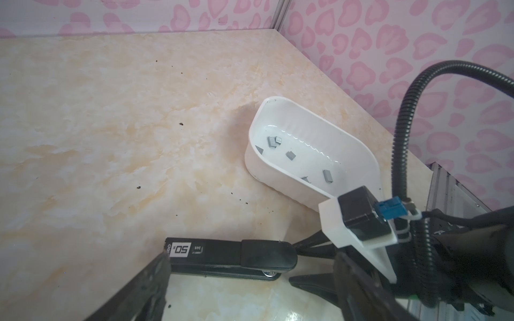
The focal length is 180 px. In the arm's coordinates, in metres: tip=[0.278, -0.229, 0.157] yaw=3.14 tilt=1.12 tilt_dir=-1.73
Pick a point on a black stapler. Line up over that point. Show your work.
Black stapler: pixel (230, 256)
Spot straight below the gripper: (206, 285)
Offset right in the picture ~ 0.015 m
Offset up in the picture ~ 0.021 m
Picture right, in the arm's axes = (cos(yaw), sin(yaw)) = (cos(3.14), sin(3.14)) = (-1.000, 0.002)
Picture up, in the arm's axes = (-sin(yaw), cos(yaw)) = (-0.002, -1.000)
Move = offset right * picture right + offset up * picture up = 0.015 * (-1.000, 0.002) + 0.021 * (-0.002, -1.000) = (-0.015, -0.021) m
Goal = tip + move = (0.278, -0.229) + (-0.015, -0.021) = (0.263, -0.250) m
Length of the move = sqrt((-0.015)**2 + (-0.021)**2) = 0.026 m
Lined up to begin with (within 0.02 m)? 0.026 >= 0.02, so no
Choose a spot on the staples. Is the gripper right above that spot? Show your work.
Staples: pixel (328, 176)
Spot straight below the gripper: (206, 285)
Offset right in the picture ~ 0.223 m
Offset up in the picture ~ 0.178 m
Picture right, in the arm's axes = (cos(yaw), sin(yaw)) = (cos(3.14), sin(3.14)) = (-1.000, 0.002)
Picture up, in the arm's axes = (-sin(yaw), cos(yaw)) = (-0.002, -1.000)
Move = offset right * picture right + offset up * picture up = 0.223 * (-1.000, 0.002) + 0.178 * (-0.002, -1.000) = (-0.223, -0.178) m
Goal = tip + move = (0.278, -0.229) + (-0.223, -0.178) = (0.055, -0.407) m
Length of the move = sqrt((-0.223)**2 + (-0.178)**2) = 0.285 m
Lined up (within 0.02 m)? 0.285 >= 0.02, so no
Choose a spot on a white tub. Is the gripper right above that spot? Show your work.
White tub: pixel (278, 179)
Spot straight below the gripper: (206, 285)
Offset right in the picture ~ 0.087 m
Offset up in the picture ~ 0.128 m
Picture right, in the arm's axes = (cos(yaw), sin(yaw)) = (cos(3.14), sin(3.14)) = (-1.000, 0.002)
Picture up, in the arm's axes = (-sin(yaw), cos(yaw)) = (-0.002, -1.000)
Move = offset right * picture right + offset up * picture up = 0.087 * (-1.000, 0.002) + 0.128 * (-0.002, -1.000) = (-0.087, -0.128) m
Goal = tip + move = (0.278, -0.229) + (-0.087, -0.128) = (0.191, -0.357) m
Length of the move = sqrt((-0.087)**2 + (-0.128)**2) = 0.155 m
Lined up (within 0.02 m)? 0.155 >= 0.02, so no
